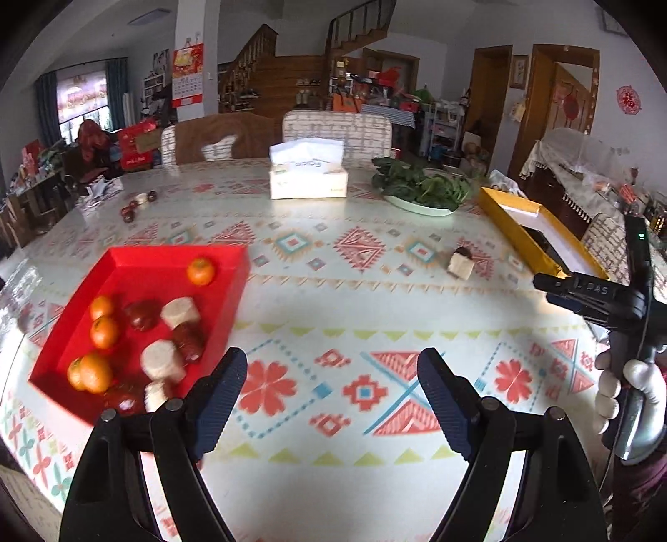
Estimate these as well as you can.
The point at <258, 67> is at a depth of 2.970 m.
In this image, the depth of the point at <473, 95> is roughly 2.540 m.
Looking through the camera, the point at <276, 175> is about 0.412 m away.
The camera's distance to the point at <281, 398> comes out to 0.191 m.
